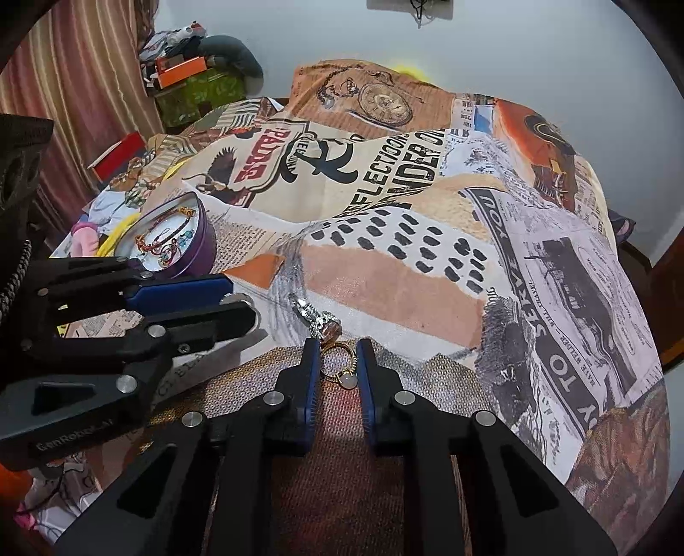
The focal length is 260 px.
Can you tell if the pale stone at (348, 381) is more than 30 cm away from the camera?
no
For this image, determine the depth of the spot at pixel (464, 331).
approx. 4.9 in
